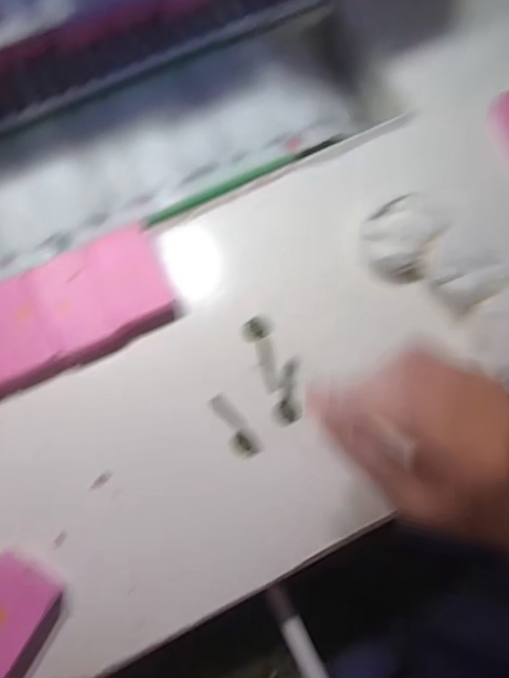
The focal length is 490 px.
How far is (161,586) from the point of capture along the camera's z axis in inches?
12.40

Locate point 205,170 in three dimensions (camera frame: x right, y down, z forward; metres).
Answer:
(-0.039, -0.129, 0.370)

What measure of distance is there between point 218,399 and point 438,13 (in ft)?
1.265

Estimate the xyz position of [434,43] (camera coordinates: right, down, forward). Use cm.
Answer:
(15.3, -25.4, 42.2)

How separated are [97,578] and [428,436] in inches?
9.05

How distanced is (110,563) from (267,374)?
0.160 metres

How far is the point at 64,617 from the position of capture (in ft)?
1.010

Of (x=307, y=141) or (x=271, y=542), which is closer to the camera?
(x=271, y=542)

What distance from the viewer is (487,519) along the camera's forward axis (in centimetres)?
23.6

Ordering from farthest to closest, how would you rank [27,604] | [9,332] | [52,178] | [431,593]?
[431,593]
[52,178]
[9,332]
[27,604]

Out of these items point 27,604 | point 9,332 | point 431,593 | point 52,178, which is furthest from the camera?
point 431,593

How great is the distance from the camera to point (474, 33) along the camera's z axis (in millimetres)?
420

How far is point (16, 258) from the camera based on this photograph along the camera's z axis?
1.142 ft

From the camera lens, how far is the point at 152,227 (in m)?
0.358

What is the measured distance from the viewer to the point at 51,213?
35.8 centimetres

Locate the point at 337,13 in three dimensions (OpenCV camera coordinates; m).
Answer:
(0.071, -0.285, 0.426)

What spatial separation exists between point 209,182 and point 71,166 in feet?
0.355

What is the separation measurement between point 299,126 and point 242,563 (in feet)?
1.053

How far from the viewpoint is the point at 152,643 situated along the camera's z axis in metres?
0.307

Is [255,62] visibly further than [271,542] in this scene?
Yes

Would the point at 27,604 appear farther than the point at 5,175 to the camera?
No

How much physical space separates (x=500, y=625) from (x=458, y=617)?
3.5cm

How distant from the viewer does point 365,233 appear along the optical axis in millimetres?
353
